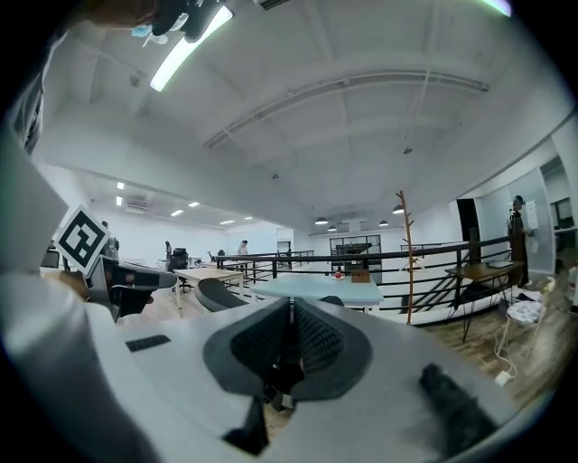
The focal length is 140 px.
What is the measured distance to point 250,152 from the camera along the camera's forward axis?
3.335m

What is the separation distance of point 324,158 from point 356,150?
3.086 ft

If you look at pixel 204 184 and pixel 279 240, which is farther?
pixel 279 240

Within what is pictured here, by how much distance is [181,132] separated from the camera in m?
2.005

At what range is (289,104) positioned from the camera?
1824 millimetres

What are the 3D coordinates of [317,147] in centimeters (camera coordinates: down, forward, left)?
(-221.7, 329.9, -69.1)

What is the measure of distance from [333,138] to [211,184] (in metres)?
3.051

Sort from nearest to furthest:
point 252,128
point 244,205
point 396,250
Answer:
point 252,128 < point 244,205 < point 396,250

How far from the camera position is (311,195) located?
6.077 m

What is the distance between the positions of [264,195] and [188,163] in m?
2.529

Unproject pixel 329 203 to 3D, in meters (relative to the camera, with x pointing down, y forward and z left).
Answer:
(-1.394, 6.681, -1.896)

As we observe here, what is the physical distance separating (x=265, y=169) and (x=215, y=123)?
229.9 cm

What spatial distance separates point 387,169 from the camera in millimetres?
3904

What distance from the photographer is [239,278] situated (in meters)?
2.331

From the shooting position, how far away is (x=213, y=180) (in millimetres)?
2867

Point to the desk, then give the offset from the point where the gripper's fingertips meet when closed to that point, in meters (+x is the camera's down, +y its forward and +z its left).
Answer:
(315, 288), offset (0.528, 1.202, -0.250)

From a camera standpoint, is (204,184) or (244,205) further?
(244,205)

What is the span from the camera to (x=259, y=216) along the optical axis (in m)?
4.353
